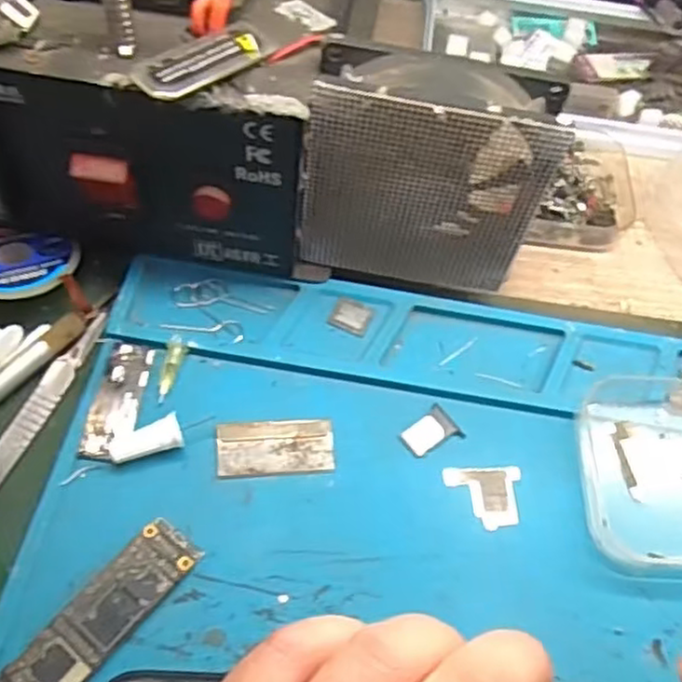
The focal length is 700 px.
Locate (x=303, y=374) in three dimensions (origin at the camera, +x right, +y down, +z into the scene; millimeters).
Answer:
(-14, 12, 254)

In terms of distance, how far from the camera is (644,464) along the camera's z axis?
241 millimetres

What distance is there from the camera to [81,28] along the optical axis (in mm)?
214

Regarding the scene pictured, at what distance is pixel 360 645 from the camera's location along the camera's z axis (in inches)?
6.30

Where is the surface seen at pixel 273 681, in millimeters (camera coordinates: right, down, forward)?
(-16, 79, 163)

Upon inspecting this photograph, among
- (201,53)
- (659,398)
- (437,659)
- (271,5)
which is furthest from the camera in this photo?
(659,398)

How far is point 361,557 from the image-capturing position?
0.727ft

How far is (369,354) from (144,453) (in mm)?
86

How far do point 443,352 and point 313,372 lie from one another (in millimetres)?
50

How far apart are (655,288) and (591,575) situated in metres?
0.131

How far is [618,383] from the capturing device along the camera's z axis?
0.257 m

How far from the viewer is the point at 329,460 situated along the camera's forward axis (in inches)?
9.31

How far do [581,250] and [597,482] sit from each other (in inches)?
4.34

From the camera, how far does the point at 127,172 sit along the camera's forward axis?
0.227 m

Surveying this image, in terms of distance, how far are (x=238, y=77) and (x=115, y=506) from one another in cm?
13.7

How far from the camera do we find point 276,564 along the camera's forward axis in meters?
0.219

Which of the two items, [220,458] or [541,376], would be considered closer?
[220,458]

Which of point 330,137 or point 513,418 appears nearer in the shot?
point 330,137

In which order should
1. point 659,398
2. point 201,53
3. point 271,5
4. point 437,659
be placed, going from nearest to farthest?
point 437,659 < point 201,53 < point 271,5 < point 659,398

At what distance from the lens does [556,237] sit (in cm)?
30.3

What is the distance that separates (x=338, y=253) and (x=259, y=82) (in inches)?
3.07

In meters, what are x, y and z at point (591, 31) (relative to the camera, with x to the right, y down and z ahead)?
(0.133, -0.165, 0.374)

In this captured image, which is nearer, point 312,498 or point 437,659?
point 437,659
